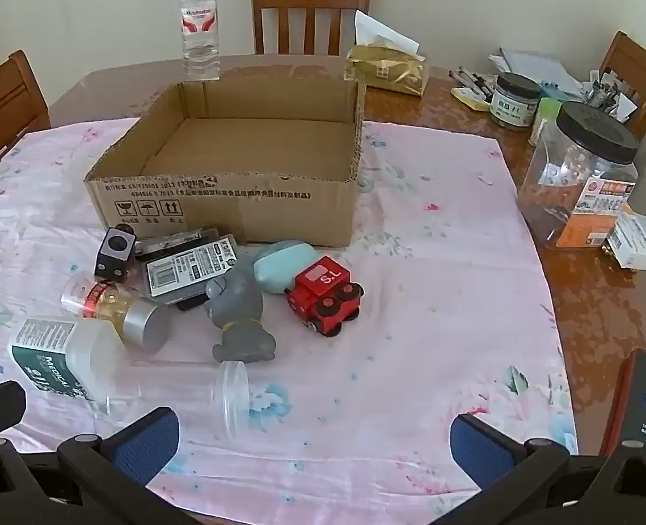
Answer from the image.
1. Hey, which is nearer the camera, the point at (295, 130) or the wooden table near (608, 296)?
the wooden table near (608, 296)
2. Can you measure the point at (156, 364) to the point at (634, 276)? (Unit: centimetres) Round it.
50 centimetres
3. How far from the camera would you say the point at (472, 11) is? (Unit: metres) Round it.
1.20 metres
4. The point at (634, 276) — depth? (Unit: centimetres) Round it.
39 centimetres
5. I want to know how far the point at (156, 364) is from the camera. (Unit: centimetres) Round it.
30 centimetres
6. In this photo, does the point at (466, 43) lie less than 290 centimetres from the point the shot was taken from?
yes
